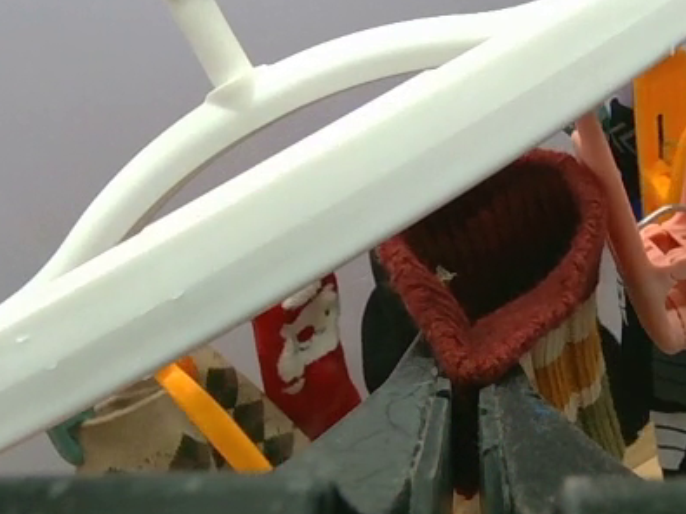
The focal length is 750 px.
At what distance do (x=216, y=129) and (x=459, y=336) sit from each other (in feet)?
0.52

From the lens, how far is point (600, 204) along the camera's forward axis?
13.8cm

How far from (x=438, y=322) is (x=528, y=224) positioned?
0.108 feet

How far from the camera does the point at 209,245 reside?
0.360 feet

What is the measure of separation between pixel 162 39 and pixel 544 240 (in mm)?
476

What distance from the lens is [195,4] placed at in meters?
0.25

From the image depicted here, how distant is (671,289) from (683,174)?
1.13 inches

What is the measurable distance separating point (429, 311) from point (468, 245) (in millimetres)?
25

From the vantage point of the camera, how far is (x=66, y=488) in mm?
36

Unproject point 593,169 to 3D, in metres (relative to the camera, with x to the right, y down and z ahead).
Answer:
(0.048, -0.017, 0.140)

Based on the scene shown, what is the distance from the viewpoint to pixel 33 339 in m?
0.11

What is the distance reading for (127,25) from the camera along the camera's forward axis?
562 mm

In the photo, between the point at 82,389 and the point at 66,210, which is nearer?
the point at 82,389

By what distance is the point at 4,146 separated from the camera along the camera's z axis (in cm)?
60.1

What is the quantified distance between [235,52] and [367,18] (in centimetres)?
31.9

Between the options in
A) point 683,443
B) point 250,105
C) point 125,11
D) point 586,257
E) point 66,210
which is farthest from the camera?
point 66,210

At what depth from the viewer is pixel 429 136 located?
0.11 m

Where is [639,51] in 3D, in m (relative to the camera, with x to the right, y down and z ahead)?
(0.049, -0.034, 0.117)

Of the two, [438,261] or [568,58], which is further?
[438,261]

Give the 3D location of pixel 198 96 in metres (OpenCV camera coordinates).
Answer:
(-0.103, -0.119, 0.583)

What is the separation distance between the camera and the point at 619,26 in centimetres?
11.5

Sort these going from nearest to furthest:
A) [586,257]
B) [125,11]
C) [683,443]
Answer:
[586,257] < [683,443] < [125,11]

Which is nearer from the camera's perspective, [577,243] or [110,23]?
[577,243]
